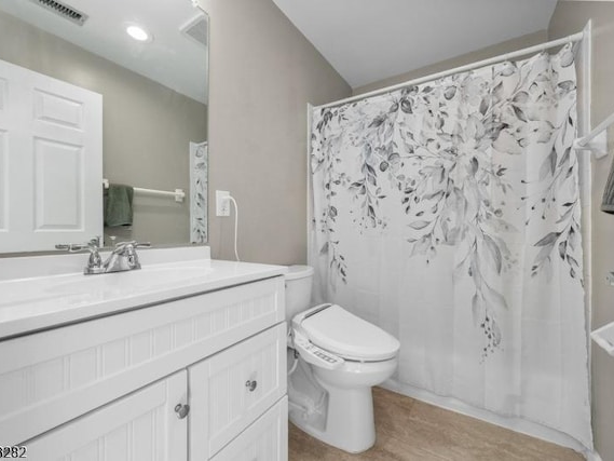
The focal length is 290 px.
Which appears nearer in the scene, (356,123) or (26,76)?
(26,76)

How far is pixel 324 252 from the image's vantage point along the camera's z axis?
199 cm

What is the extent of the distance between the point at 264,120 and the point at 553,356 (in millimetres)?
1871

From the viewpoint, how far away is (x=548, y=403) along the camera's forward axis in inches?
52.8

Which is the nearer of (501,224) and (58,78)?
(58,78)

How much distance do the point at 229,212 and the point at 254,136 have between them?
0.45 m

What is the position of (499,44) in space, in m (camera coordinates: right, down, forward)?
(1.35, -1.30, 2.00)

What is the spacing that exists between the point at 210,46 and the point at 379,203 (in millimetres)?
1185

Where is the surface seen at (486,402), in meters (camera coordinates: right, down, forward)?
(0.93, 0.89, 1.47)

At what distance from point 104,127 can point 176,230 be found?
17.3 inches

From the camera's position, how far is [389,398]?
1728 mm

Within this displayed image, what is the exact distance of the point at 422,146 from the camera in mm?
1607

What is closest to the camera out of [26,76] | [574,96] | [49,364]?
[49,364]

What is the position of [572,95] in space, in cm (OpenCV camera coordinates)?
(116, -59, 123)

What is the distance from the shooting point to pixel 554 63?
1294 mm

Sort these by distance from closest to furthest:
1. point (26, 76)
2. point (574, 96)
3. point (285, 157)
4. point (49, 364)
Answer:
1. point (49, 364)
2. point (26, 76)
3. point (574, 96)
4. point (285, 157)

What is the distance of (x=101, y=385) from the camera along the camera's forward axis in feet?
1.82

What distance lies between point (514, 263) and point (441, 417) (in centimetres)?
91

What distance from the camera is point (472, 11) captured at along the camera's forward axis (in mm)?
1708

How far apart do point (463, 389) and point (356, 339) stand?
30.1 inches

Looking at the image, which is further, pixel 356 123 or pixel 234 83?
pixel 356 123

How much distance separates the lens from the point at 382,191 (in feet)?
5.73

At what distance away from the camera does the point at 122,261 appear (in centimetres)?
100
